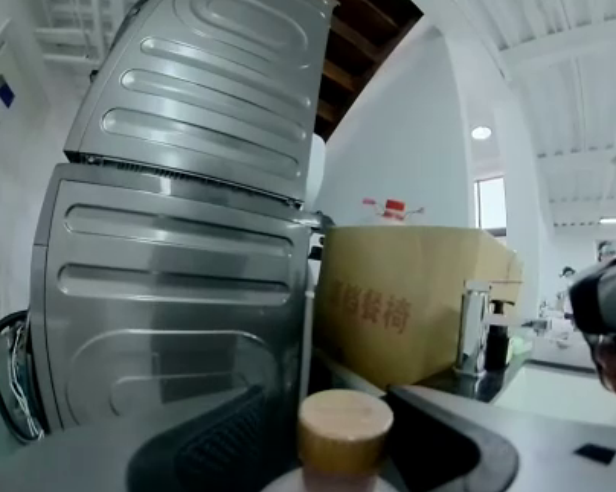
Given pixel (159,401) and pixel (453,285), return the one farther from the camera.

pixel (453,285)

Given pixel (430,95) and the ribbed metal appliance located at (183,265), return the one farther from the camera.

pixel (430,95)

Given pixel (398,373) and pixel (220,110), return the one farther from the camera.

pixel (398,373)

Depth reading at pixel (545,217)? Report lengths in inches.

45.9

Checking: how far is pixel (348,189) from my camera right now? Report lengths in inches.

65.0

